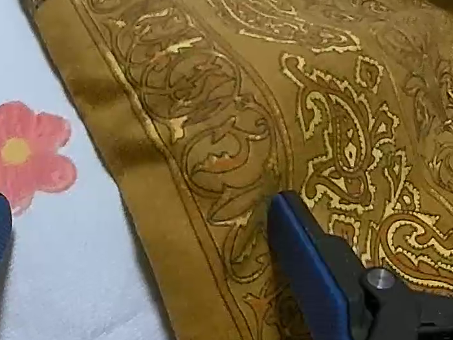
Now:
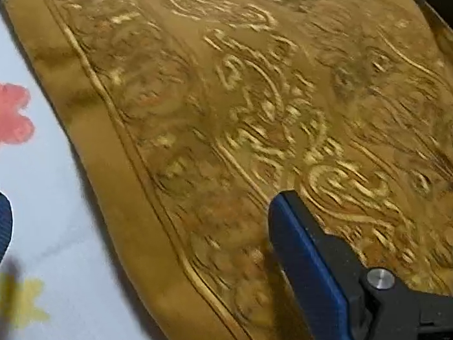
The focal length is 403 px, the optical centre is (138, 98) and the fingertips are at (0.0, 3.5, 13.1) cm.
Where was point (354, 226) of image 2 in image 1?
[428, 290]
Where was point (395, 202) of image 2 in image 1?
out of view
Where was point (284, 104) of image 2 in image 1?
[368, 145]
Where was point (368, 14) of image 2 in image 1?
[441, 33]
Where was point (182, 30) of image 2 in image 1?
[255, 58]
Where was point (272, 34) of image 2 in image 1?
[359, 54]
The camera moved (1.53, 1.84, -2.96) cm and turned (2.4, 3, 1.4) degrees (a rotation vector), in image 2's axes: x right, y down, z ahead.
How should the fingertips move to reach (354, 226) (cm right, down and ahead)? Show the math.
In image 1: (428, 290)
Lens distortion: too large to triangulate
Depth ≈ 13.1 cm
Right of the camera ≈ 8.2 cm
Down from the camera ≈ 4.9 cm
From the fingertips = (right, down, depth) − fingertips = (8.2, 4.9, 13.1) − (0.0, 3.5, 13.1) = (8.2, 1.4, 0.0) cm
Would closing now pinch that exact spot? no
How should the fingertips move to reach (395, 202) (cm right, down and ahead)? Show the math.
In image 1: out of view, so can't triangulate
Depth ≈ 13.8 cm
Right of the camera ≈ 10.6 cm
Down from the camera ≈ 4.3 cm
From the fingertips = (right, down, depth) − fingertips = (10.6, 4.3, 13.8) − (0.0, 3.5, 13.1) = (10.6, 0.8, 0.7) cm
Would closing now pinch that exact spot? no
